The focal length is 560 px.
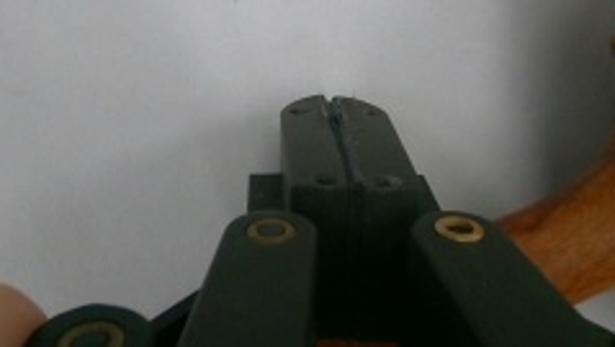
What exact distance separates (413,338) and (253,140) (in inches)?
2.05

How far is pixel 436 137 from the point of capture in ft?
0.377

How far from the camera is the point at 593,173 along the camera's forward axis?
97mm

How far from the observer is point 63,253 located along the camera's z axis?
107 millimetres

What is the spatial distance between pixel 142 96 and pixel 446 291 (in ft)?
0.236

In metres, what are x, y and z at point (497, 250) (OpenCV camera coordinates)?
(0.023, 0.009, 0.068)

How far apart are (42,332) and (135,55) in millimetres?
64

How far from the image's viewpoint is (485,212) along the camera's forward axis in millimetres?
116

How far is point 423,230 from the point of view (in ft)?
0.238

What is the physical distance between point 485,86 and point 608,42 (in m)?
0.028

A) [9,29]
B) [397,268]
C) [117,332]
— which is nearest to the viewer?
[117,332]

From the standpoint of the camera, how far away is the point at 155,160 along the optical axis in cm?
10.8

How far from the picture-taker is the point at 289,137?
0.090m

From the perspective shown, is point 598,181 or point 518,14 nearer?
point 598,181

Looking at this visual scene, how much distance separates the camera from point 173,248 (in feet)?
0.358

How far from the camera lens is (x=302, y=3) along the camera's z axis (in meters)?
0.111

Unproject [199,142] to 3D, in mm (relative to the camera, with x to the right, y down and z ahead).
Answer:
(-21, -6, 109)

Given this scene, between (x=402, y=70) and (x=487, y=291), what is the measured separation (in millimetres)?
63

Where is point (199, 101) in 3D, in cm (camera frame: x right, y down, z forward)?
(-2.1, -1.4, 10.9)

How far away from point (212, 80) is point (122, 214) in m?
0.031

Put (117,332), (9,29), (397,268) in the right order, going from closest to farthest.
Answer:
(117,332)
(397,268)
(9,29)

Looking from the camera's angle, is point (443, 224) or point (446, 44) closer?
point (443, 224)
